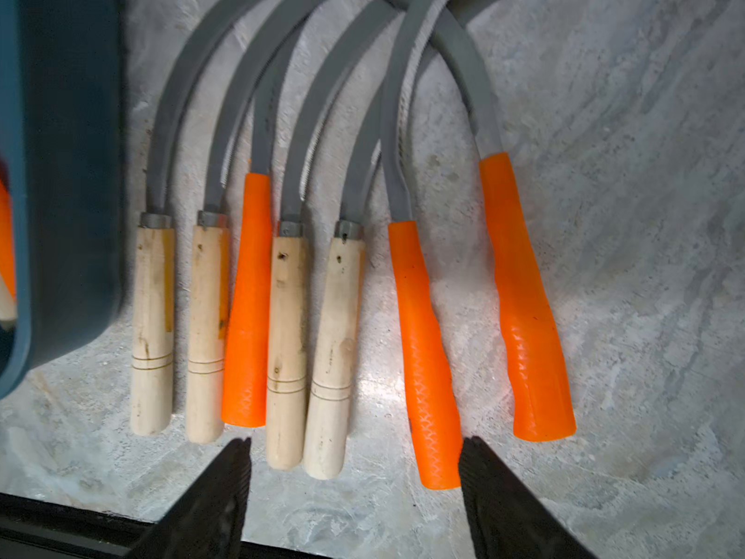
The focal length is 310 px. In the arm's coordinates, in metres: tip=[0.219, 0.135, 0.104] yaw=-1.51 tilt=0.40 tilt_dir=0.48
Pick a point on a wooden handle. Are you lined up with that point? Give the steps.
Wooden handle: at (339, 321)
Where the gripper would land: (378, 347)
Gap right in the image ≈ -0.020 m
Gap up in the image ≈ 0.020 m
Image right, in the arm's axes = (cos(yaw), sin(yaw)) = (cos(-1.51), sin(-1.51)) = (0.061, -0.998)
Image up, in the arm's axes = (-sin(yaw), cos(yaw)) = (0.998, 0.061)
Move = gap right × image right + gap up × image up = -0.020 × (0.061, -0.998) + 0.020 × (0.998, 0.061) = (0.019, 0.021) m
New position = tip + move = (0.219, 0.135) + (0.019, 0.021) = (0.238, 0.156) m
Distance to move = √(0.019² + 0.021²) = 0.028 m
Lined up (within 0.02 m)? 0.028 ≥ 0.02, so no
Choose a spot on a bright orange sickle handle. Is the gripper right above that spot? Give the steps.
Bright orange sickle handle: at (249, 315)
Where the gripper would land: (378, 347)
Gap right in the image ≈ -0.076 m
Gap up in the image ≈ 0.019 m
Image right, in the arm's axes = (cos(yaw), sin(yaw)) = (cos(-1.51), sin(-1.51)) = (0.061, -0.998)
Image up, in the arm's axes = (-sin(yaw), cos(yaw)) = (0.998, 0.061)
Move = gap right × image right + gap up × image up = -0.076 × (0.061, -0.998) + 0.019 × (0.998, 0.061) = (0.014, 0.077) m
New position = tip + move = (0.219, 0.135) + (0.014, 0.077) = (0.233, 0.212) m
Distance to move = √(0.014² + 0.077²) = 0.078 m
Lined up (within 0.02 m)? 0.078 ≥ 0.02, so no
